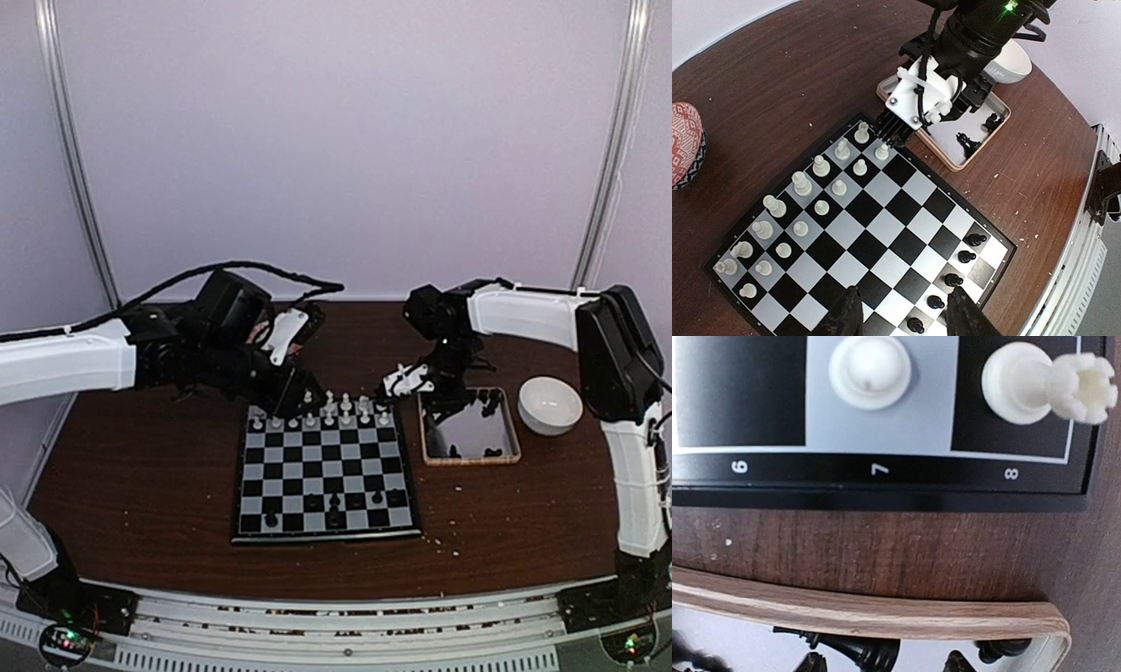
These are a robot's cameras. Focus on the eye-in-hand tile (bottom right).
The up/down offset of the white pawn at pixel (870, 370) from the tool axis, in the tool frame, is 86 mm up.
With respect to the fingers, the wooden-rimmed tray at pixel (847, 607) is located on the left.
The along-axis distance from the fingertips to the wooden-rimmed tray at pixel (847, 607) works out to 8 mm.
